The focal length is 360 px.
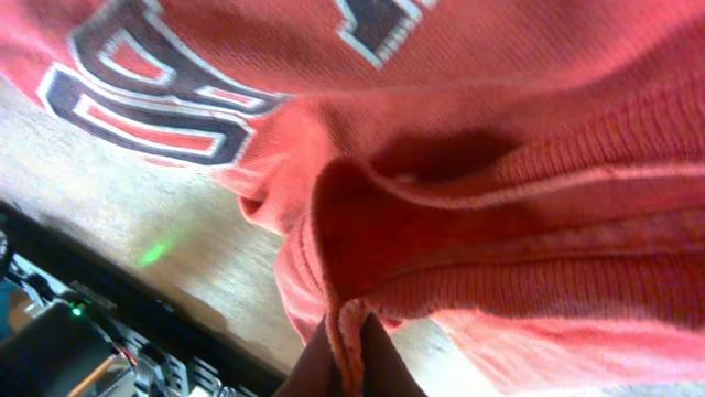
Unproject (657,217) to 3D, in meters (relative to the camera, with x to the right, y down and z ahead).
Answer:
(0.071, 0.005, 0.082)

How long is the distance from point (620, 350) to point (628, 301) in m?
0.029

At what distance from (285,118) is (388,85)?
0.108 ft

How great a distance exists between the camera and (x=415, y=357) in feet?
0.624

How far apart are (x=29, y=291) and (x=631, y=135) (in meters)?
0.445

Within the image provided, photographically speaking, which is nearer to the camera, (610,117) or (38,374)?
(610,117)

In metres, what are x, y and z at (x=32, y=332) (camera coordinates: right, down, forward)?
(-0.237, 0.101, 0.265)

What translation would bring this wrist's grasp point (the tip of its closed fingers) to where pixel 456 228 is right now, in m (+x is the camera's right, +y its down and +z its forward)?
(0.030, -0.026, 0.003)

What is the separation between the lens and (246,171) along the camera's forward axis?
0.105m

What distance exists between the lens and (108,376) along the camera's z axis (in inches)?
11.99

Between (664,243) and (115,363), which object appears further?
(115,363)

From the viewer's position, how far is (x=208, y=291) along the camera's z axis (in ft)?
0.830

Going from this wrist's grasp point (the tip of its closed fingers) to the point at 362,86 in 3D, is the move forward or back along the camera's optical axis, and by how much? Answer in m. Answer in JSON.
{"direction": "back", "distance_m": 0.028}

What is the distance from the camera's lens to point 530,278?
0.309 ft

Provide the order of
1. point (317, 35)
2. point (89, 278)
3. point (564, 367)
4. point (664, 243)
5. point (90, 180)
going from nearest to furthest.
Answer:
point (317, 35) → point (664, 243) → point (564, 367) → point (90, 180) → point (89, 278)

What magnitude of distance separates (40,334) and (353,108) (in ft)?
1.046

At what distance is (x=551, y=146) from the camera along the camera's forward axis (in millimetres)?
77

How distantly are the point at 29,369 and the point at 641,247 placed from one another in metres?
0.359

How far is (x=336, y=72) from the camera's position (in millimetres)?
65

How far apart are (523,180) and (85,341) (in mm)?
340

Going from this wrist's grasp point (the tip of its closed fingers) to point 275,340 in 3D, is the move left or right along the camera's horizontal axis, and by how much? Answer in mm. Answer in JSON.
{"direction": "left", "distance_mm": 50}

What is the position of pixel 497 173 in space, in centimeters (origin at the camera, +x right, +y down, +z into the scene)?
(3.4, -0.5, 8.3)

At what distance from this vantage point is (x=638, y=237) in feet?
0.278

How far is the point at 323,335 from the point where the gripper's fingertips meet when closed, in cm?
2.1

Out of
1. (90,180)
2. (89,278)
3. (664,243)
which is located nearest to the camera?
(664,243)

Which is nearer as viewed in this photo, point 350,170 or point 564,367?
point 350,170

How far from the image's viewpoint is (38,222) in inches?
12.78
